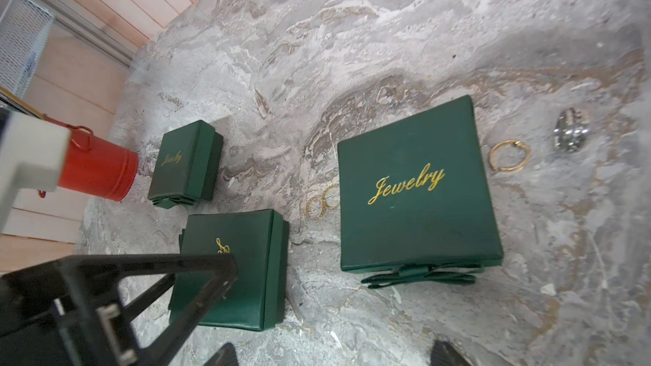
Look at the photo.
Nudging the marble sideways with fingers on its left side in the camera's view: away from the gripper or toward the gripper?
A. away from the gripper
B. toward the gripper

A. away from the gripper

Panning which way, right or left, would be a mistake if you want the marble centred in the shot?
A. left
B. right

A. left

